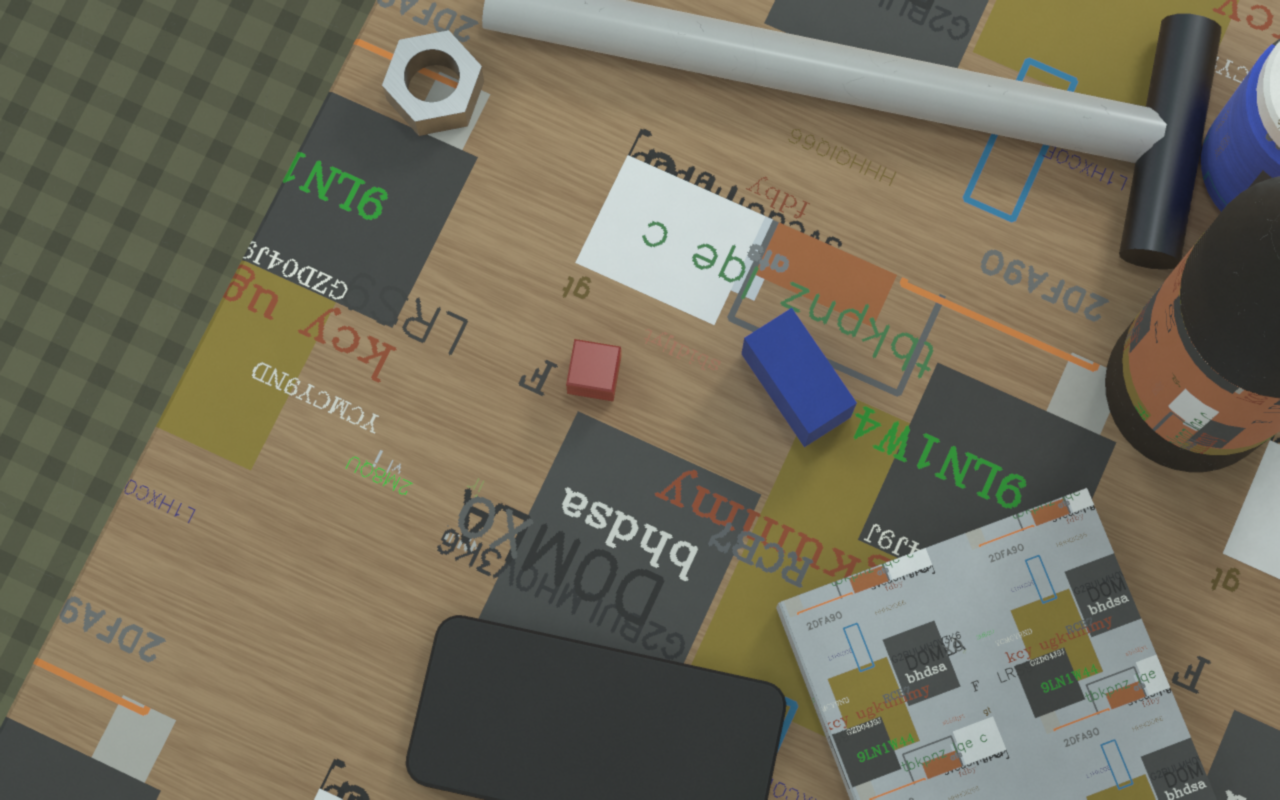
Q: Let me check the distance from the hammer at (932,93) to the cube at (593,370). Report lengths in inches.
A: around 7.6 inches
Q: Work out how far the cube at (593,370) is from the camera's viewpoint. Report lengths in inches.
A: around 41.0 inches
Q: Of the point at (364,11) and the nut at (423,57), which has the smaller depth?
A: the nut at (423,57)
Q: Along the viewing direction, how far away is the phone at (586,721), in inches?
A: around 40.2 inches
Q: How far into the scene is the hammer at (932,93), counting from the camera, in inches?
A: around 41.9 inches
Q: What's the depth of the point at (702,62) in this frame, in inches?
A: around 42.2 inches
